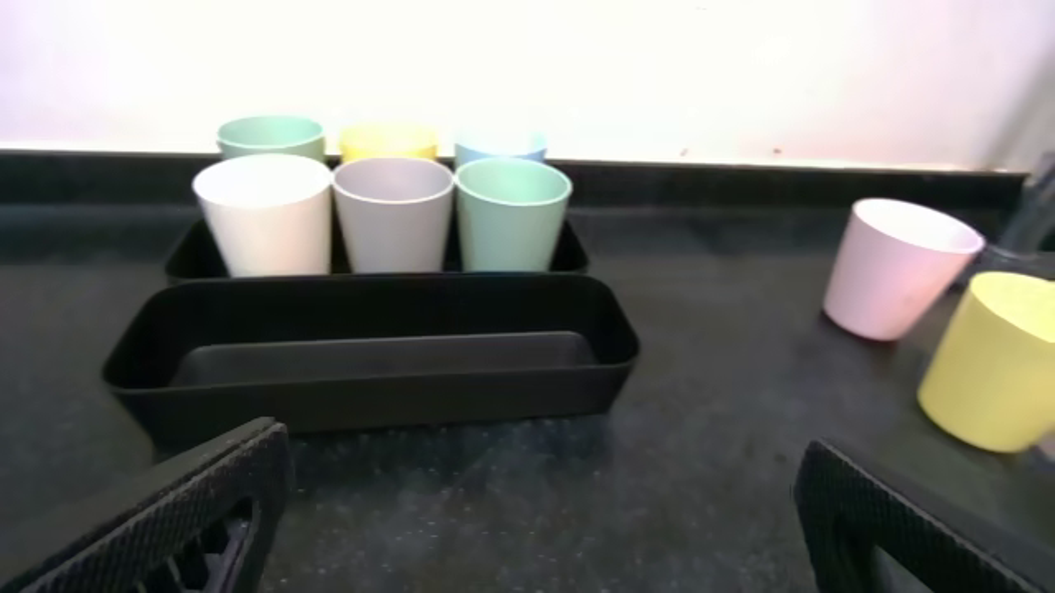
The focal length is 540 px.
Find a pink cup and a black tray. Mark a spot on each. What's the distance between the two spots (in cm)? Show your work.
Pink cup: at (894, 266), depth: about 37.2 cm
Black tray: at (371, 353), depth: about 33.6 cm
Offset in the image plane: about 36.1 cm
Depth offset = 37.2 - 33.6 = 3.6 cm
Distance = sqrt(offset in the image plane^2 + depth offset^2) = sqrt(36.1^2 + 3.6^2) = 36.3 cm
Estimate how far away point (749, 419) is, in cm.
32.3
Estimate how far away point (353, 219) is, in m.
0.338
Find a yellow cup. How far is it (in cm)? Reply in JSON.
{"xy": [1001, 361], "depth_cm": 29.3}
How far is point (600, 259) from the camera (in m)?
0.469
